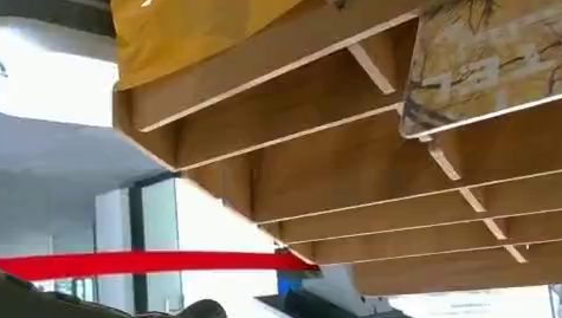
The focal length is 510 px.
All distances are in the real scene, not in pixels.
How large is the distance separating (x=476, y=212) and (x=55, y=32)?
193 mm

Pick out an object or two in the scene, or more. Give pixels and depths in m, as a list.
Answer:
- sensor [33, 72]: 0.235 m
- rack [515, 176]: 0.182 m

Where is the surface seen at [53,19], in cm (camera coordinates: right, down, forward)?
(-9.7, -5.9, 22.6)

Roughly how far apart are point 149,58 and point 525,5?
0.14 metres

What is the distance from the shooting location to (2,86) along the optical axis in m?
0.24

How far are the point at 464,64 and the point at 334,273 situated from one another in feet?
4.52

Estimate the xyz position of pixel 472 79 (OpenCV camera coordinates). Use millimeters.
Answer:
(39, -16, 107)

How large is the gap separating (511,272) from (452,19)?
16.7 centimetres

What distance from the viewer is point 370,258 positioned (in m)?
0.26

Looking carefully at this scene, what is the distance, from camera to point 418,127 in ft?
0.36

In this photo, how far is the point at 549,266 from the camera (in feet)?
0.77

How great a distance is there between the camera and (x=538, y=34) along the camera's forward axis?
4.05 inches

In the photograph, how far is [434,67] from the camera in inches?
4.58

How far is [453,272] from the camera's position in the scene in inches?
10.34

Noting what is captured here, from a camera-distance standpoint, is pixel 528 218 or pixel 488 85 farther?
pixel 528 218

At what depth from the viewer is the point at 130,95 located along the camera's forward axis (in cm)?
21.1
